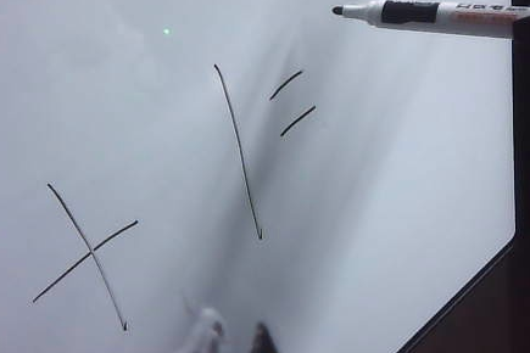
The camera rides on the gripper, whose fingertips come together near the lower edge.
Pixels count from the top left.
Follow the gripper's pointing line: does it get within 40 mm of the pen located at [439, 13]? no
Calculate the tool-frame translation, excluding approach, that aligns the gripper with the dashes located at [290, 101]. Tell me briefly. Move the gripper 7 mm right and 72 mm down.
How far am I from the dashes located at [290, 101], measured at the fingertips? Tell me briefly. 248 mm away.
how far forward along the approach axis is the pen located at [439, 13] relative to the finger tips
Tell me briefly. Close to 199 mm.
